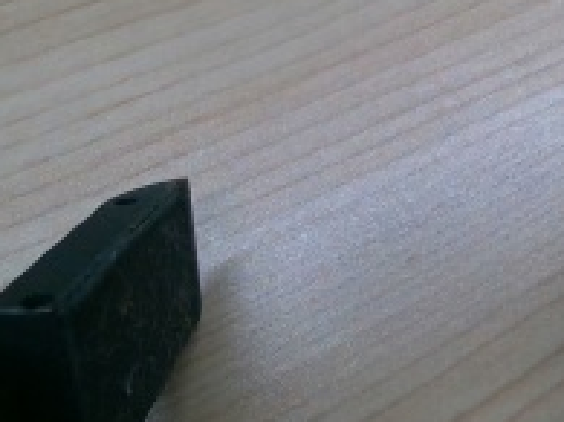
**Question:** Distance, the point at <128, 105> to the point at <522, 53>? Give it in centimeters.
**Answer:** 8.0cm

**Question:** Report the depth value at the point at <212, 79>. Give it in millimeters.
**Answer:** 129mm

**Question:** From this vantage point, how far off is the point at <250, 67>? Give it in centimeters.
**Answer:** 12.9cm

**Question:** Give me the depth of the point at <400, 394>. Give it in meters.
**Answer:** 0.097m

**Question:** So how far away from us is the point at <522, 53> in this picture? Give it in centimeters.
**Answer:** 12.2cm

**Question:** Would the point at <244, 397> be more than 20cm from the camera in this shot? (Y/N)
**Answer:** N

